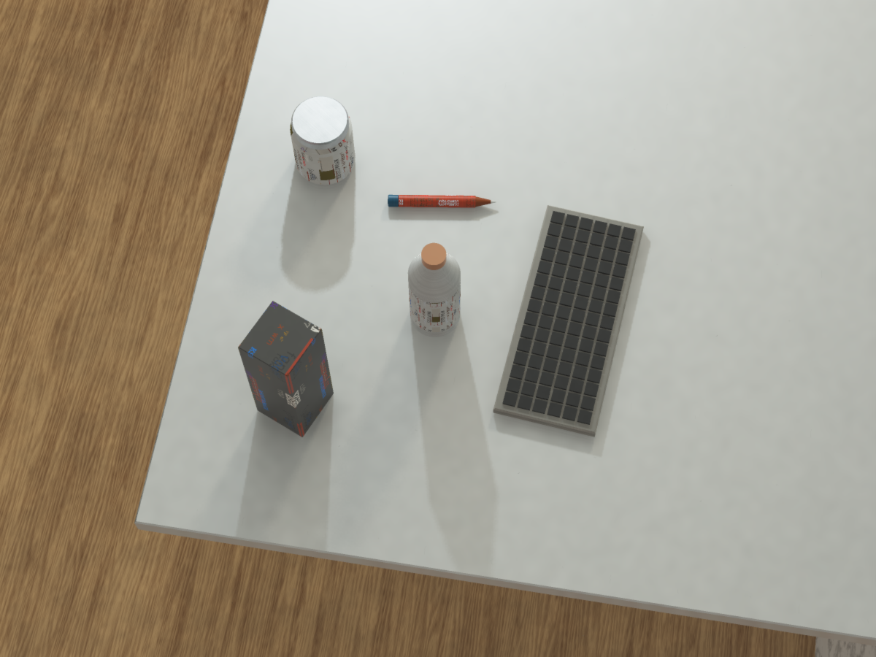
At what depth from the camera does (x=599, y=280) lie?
1974 mm

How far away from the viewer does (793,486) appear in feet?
6.144

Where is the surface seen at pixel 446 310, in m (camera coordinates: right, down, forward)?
(0.010, -0.022, 1.897)

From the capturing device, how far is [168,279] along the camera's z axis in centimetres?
294.4

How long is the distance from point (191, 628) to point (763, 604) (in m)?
1.191

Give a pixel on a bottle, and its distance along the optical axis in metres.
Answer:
(434, 291), 1.850 metres

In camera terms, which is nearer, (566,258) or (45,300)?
(566,258)

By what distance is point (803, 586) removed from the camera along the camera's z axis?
182.0cm

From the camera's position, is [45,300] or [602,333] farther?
[45,300]

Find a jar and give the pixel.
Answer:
(323, 140)

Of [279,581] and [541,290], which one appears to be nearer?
[541,290]

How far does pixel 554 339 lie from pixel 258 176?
1.521ft

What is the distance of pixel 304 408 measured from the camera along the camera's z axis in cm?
184.9

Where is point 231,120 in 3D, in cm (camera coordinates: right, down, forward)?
(-41.8, -42.1, 309.4)

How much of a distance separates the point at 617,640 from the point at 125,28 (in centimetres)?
160.6

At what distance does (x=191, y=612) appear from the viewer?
8.766 feet

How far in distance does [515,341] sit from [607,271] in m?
0.155

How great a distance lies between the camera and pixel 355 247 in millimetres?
2016

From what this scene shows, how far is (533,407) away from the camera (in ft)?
6.235
